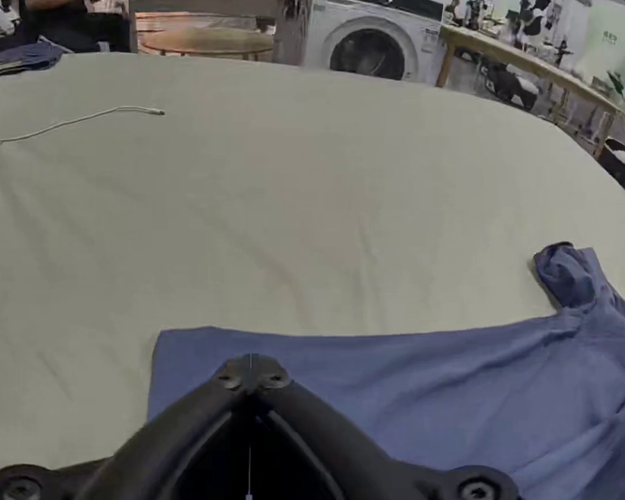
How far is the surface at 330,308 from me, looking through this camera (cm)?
Roughly 29.2 cm.
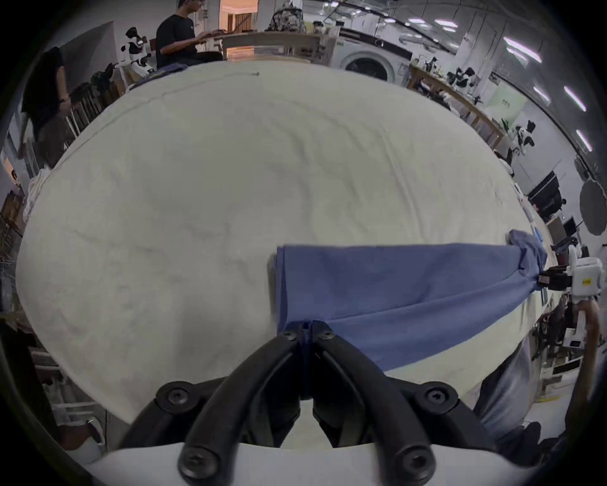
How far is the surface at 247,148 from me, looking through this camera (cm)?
Roughly 20.2 cm.
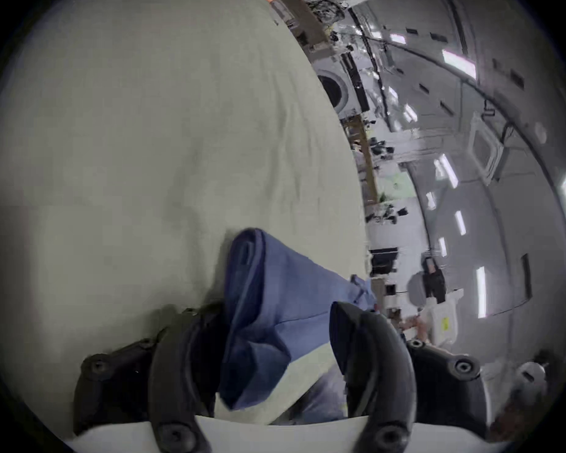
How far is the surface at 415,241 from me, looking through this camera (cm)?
Roughly 586.1 cm.
